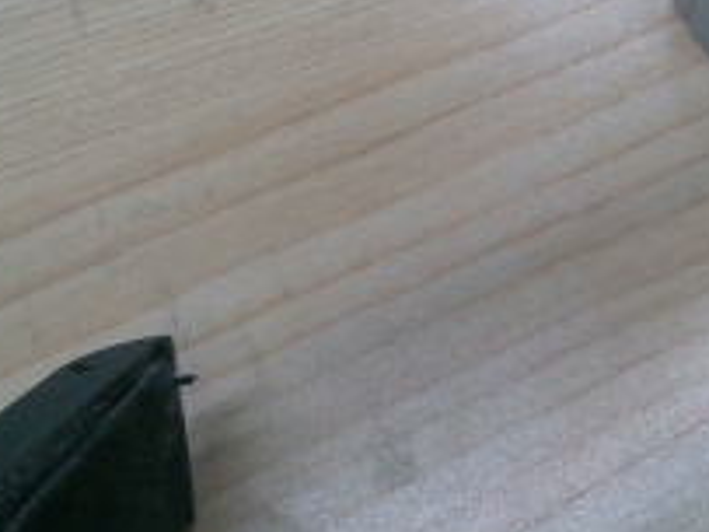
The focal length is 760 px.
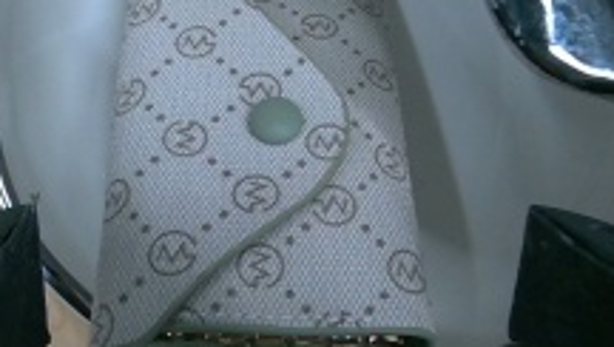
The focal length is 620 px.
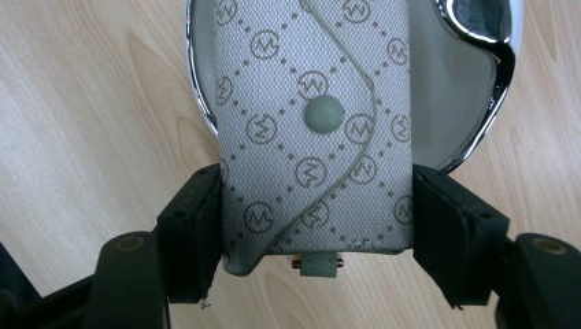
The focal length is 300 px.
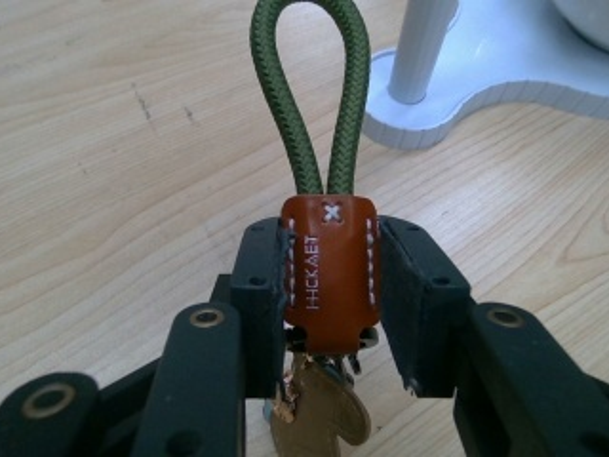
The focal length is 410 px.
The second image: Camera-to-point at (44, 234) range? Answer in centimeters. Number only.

10.9

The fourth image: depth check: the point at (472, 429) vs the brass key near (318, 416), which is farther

brass key near (318, 416)

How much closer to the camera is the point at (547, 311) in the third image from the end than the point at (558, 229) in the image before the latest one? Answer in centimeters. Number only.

17.1

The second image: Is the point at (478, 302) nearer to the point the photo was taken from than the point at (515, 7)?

No

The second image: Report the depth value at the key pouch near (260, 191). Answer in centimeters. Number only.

11.3

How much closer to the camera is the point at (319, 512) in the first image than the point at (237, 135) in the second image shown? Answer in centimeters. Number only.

2.6

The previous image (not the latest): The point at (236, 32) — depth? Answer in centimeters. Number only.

8.3

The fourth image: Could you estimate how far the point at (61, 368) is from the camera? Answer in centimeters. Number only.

16.5

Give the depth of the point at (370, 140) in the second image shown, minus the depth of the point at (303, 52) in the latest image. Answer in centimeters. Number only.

-11.4

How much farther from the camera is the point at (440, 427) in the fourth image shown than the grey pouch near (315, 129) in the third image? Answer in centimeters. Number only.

7.9

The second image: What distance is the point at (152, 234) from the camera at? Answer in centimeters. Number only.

10.7

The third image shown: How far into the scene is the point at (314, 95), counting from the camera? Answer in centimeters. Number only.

8.2

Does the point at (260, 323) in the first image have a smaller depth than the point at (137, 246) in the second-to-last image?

No

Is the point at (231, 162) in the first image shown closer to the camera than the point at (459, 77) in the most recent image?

Yes

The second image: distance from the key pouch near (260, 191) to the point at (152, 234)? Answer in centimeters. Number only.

2.1

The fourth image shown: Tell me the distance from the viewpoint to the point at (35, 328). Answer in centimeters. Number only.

17.1

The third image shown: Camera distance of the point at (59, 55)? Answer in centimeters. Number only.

17.6

